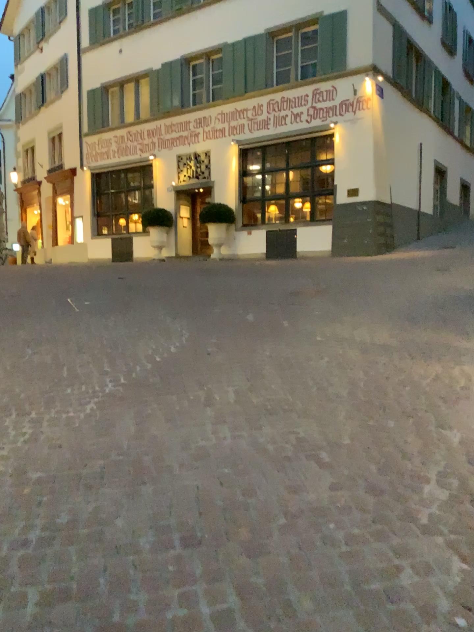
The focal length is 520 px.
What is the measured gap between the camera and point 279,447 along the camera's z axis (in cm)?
286

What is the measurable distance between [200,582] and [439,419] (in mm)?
1916

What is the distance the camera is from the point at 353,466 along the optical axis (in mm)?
2623

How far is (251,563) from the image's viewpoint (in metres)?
1.92

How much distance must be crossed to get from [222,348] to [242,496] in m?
2.53

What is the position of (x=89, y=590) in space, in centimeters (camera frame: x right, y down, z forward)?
(-51, 97, 180)

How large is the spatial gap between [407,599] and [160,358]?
3.14 meters

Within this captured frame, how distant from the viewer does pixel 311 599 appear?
68.1 inches

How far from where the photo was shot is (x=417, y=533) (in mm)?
2094

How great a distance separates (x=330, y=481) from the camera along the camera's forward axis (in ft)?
8.18

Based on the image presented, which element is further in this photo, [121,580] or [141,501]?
[141,501]

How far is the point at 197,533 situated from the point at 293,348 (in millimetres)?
2806

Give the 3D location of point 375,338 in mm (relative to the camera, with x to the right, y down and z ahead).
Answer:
(1315, 275, 4938)

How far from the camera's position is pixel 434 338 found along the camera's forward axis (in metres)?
4.88

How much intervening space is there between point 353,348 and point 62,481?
9.55 feet

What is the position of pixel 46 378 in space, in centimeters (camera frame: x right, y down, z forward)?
(-148, 54, 409)

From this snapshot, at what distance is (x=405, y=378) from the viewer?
12.8 ft

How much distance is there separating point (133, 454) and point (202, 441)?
39cm

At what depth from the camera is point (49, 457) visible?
2.80 metres
